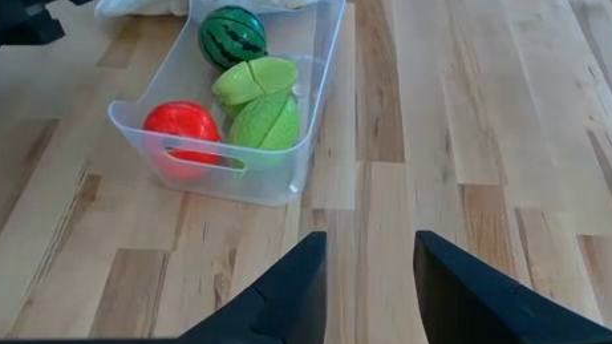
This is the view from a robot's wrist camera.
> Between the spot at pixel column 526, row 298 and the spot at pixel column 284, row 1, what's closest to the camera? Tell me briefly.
The spot at pixel column 526, row 298 is in front.
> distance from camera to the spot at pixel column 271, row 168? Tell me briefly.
Approximately 309 mm.
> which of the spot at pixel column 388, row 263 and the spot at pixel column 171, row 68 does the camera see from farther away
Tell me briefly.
It would be the spot at pixel column 171, row 68.
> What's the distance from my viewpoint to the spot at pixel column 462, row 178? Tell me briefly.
Its depth is about 360 mm.
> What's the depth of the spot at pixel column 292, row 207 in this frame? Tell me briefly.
Roughly 345 mm.
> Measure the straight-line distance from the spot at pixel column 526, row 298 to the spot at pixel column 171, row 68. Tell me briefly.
Approximately 412 mm.
